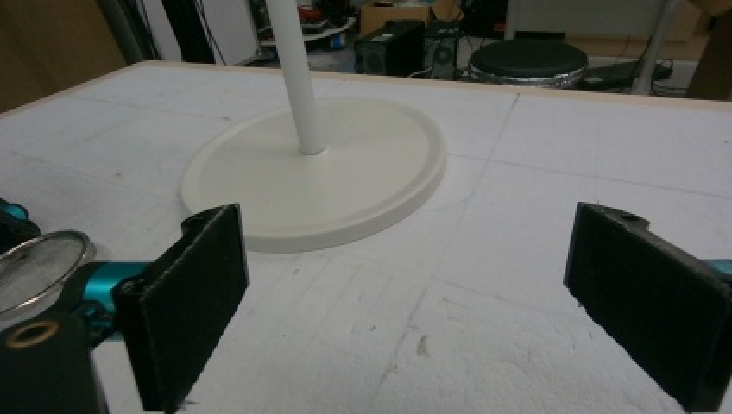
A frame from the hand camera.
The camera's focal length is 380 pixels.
Q: How much more distant than point [233, 218] is point [75, 164]? A rough figure will do.
A: About 26 centimeters.
Q: Point [106, 219] vs point [119, 168]: is the first one nearer the camera? Reply YES or NO.
A: YES.
Q: How far away does point [460, 364] sit from the point where this was shot? A rough figure will do.
A: About 16 centimeters.
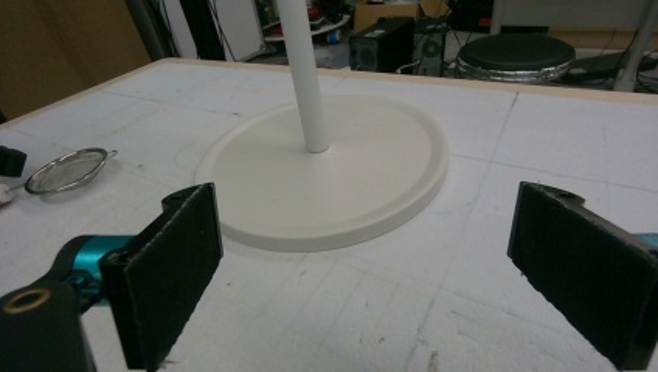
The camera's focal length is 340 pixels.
Q: Point [444, 129] vs point [245, 112]: is the first one nearer the camera? Reply YES or NO.
A: YES.
Q: How far away does point [626, 197] sit from the point where this was shot? A rough figure will do.
A: About 21 centimeters.
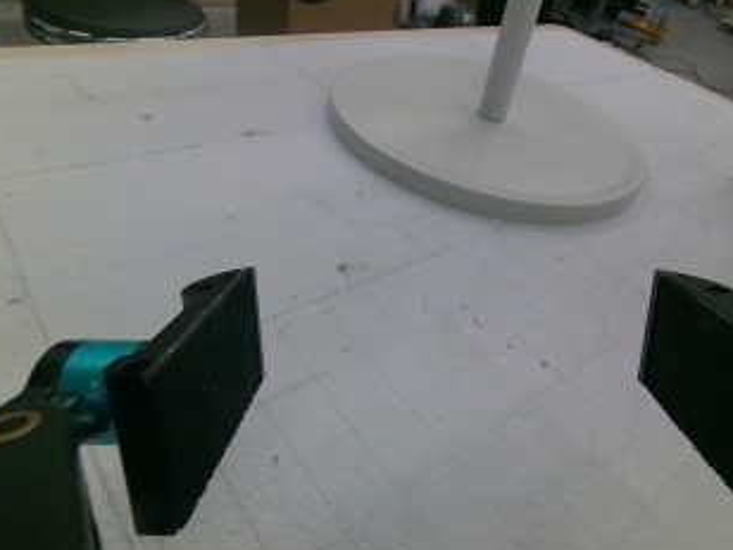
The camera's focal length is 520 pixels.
Q: Point [401, 160] vs point [329, 384]: is the first one nearer the camera? Reply YES or NO.
A: NO.
Q: How far away does point [443, 148] sit from the point where this was shot? A rough figure will do.
A: About 29 centimeters.
